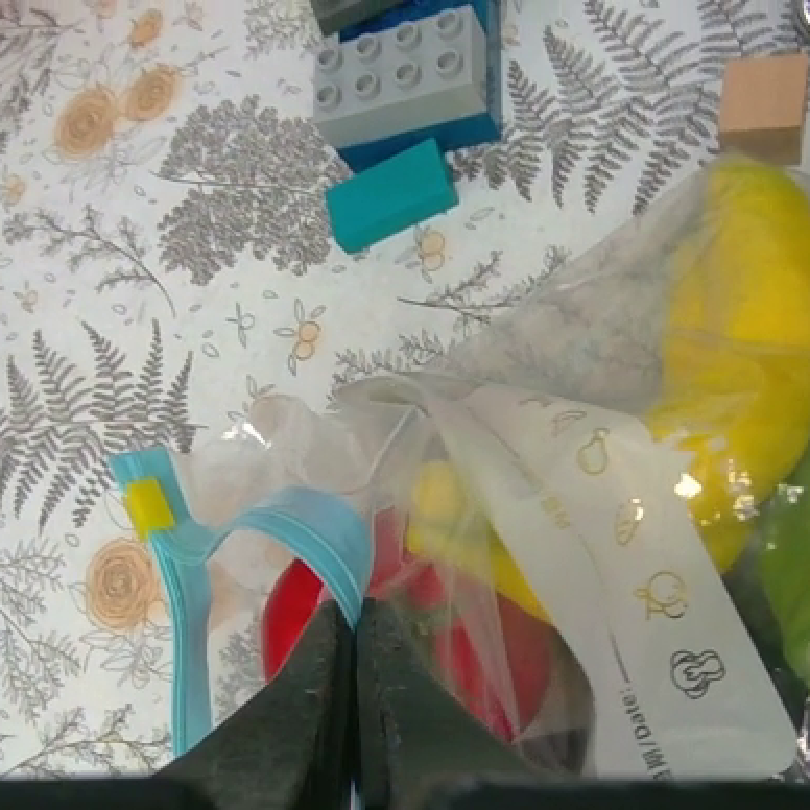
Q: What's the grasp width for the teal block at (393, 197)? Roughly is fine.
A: Around 3 centimetres across.
